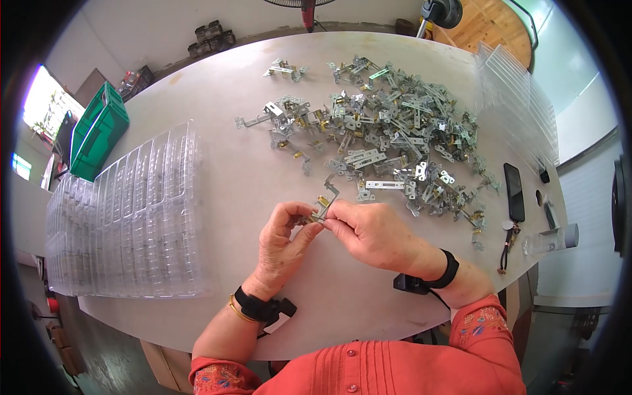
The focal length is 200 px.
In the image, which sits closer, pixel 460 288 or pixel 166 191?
pixel 460 288

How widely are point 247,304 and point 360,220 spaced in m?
0.211

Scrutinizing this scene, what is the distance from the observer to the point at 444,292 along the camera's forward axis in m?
0.265

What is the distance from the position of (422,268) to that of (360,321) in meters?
0.173

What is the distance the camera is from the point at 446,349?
193mm

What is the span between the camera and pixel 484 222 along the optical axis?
33.6 centimetres

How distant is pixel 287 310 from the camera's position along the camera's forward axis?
300 millimetres

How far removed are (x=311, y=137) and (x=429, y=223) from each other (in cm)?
29.8

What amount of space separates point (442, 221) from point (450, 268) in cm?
15.1

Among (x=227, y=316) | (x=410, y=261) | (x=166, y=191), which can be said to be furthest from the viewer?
(x=166, y=191)

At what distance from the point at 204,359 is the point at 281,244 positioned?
253 millimetres

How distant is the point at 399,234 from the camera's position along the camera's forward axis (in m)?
0.241

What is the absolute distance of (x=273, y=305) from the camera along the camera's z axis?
0.298 m

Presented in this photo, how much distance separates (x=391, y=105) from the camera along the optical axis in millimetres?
356

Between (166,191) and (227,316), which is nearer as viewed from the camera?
(227,316)

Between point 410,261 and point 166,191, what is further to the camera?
point 166,191

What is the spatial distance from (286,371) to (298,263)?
6.60 inches

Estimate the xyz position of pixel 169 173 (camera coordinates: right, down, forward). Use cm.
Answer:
(-30.6, -6.4, 32.7)

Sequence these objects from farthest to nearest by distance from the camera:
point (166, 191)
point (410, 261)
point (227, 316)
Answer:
point (166, 191) → point (227, 316) → point (410, 261)

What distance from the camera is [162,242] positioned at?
11.86 inches

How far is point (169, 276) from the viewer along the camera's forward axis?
28.1 centimetres

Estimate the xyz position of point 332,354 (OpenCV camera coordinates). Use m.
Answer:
(0.019, 0.216, 0.235)

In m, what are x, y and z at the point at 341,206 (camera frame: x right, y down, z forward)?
(0.029, 0.002, 0.264)
